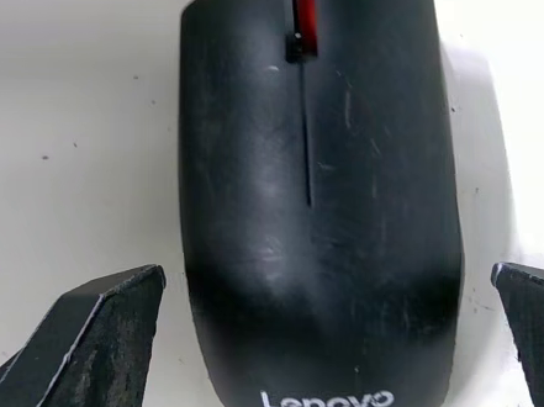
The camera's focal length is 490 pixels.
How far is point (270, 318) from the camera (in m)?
0.092
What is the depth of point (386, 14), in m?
0.102
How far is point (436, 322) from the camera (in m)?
0.096
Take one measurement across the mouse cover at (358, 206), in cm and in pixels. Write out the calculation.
Real span ~ 6.0 cm
Edges: (180, 224), (455, 197)
Span in pixels = sqrt((455 - 180)**2 + (224 - 197)**2) = 276 px
